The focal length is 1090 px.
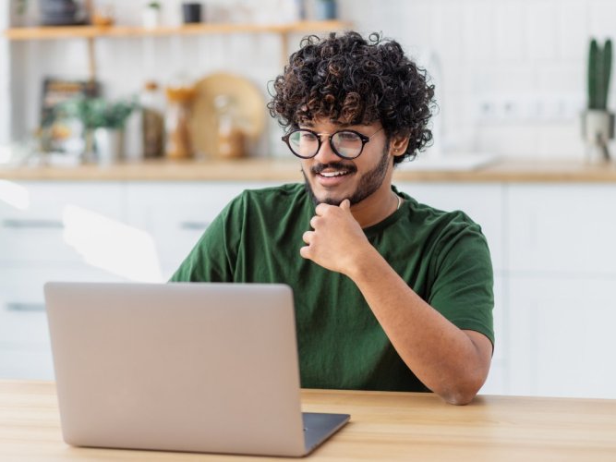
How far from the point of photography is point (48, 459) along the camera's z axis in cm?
134

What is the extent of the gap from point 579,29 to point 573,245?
928 millimetres

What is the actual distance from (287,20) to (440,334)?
2.51 meters

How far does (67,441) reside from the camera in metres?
1.38

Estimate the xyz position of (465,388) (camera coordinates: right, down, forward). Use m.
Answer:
(0.23, 0.23, 1.56)

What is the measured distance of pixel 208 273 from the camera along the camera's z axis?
199 cm

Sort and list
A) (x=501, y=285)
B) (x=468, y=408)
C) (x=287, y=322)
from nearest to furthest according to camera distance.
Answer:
(x=287, y=322) → (x=468, y=408) → (x=501, y=285)

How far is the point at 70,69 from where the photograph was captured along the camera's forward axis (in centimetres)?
426

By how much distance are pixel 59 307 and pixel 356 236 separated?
480 millimetres

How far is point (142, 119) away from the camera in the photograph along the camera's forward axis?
13.5 ft

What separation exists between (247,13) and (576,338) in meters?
1.72

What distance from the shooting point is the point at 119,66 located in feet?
13.8

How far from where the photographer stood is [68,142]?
13.3ft

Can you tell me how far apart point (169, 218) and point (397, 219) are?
1.69 metres

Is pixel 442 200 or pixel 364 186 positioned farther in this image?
pixel 442 200

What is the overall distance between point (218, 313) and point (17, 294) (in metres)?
2.56

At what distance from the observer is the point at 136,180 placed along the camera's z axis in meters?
3.52

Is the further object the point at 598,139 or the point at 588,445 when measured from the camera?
the point at 598,139

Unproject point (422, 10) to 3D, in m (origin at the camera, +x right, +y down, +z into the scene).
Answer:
(0.41, -0.78, 3.88)

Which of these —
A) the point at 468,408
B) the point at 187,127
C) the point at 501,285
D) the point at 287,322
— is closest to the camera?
the point at 287,322

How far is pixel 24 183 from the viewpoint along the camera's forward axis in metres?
3.60

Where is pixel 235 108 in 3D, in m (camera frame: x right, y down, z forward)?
(-0.27, -0.46, 4.08)

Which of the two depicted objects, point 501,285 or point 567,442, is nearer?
point 567,442
